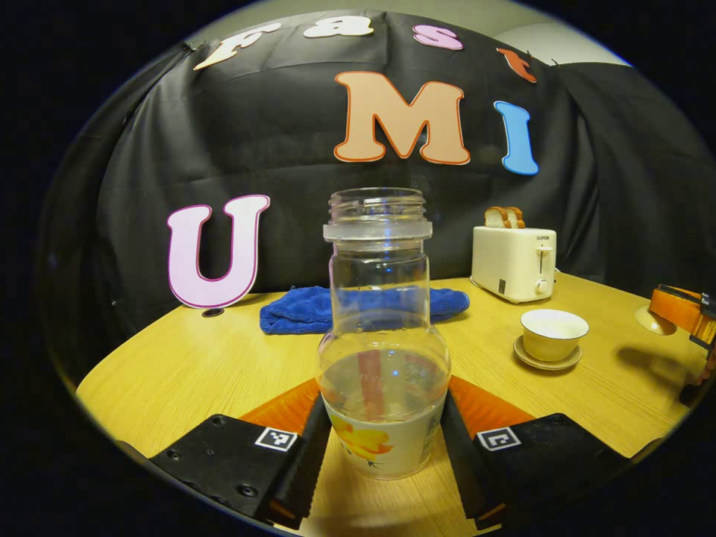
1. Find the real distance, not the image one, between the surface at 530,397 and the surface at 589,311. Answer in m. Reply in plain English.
Straight line: 0.303 m.
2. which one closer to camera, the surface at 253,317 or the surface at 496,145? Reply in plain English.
The surface at 253,317 is nearer.
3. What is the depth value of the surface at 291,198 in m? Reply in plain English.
The depth is 0.507 m.
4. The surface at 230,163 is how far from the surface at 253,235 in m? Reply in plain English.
0.214 m
